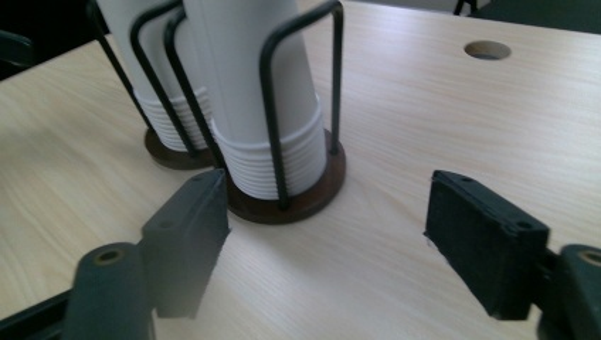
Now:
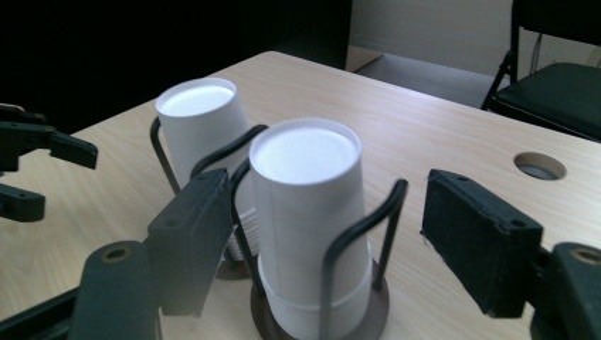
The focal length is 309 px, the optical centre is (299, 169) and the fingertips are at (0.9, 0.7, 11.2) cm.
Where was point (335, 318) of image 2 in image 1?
[287, 161]
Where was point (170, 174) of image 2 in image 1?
[123, 76]
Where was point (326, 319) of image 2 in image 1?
[279, 162]
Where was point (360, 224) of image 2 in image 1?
[290, 24]
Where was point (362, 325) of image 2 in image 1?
[320, 183]
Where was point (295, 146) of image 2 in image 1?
out of view
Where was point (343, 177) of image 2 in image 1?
out of view
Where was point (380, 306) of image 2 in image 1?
[337, 166]
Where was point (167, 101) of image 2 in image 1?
out of view
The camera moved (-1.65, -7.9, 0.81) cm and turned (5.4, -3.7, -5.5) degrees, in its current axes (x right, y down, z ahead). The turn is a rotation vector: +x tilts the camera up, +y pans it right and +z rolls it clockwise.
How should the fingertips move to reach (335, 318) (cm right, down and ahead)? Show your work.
Same point in image 1: (287, 161)
Lens distortion: small
Corrected for the turn = (287, 161) rotated by (-5.4, 3.7, 5.5) degrees = (306, 190)
Shift in y = 190 − 318 = -128 px
Pixels from centre = 190 − 169 = 21 px
Depth = (focal length × move down − pixels from centre × move ahead) / shift = (309 × (-7.9) − 21 × 0.81) / (-128) = (-2441.1 − 17.01) / (-128) = -2458.11 / (-128) = 19.2 cm
Right of the camera = (x − centre x) × depth / focal length = (335 − 299) × 19.2 / 309 = 2.2 cm
Down from the camera = (y − centre y) × depth / focal length = (318 − 169) × 19.2 / 309 = 9.3 cm
From the fingertips = (right, down, depth) − fingertips = (2.2, 9.3, 19.2) − (0.9, 0.7, 11.2) = (1.3, 8.6, 8.0) cm
Between the fingers? no
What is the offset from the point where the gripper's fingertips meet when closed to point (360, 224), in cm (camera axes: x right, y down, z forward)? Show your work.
Same point in image 1: (290, 24)
Lens distortion: small
Corrected for the turn = (290, 24) rotated by (-5.4, 3.7, 5.5) degrees = (322, 59)
Shift in y = 59 − 224 = -165 px
Pixels from centre = 59 − 169 = -110 px
Depth = (focal length × move down − pixels from centre × move ahead) / shift = (309 × (-7.9) − (-110) × 0.81) / (-165) = (-2441.1 − (-89.1)) / (-165) = -2352 / (-165) = 14.3 cm
Right of the camera = (x − centre x) × depth / focal length = (360 − 299) × 14.3 / 309 = 2.8 cm
Down from the camera = (y − centre y) × depth / focal length = (224 − 169) × 14.3 / 309 = 2.5 cm
From the fingertips = (right, down, depth) − fingertips = (2.8, 2.5, 14.3) − (0.9, 0.7, 11.2) = (1.9, 1.8, 3.1) cm
Between the fingers? no
